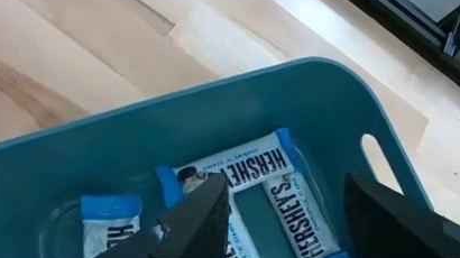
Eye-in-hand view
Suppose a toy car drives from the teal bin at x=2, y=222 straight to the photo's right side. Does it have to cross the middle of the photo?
Yes
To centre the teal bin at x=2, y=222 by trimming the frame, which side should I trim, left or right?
Right
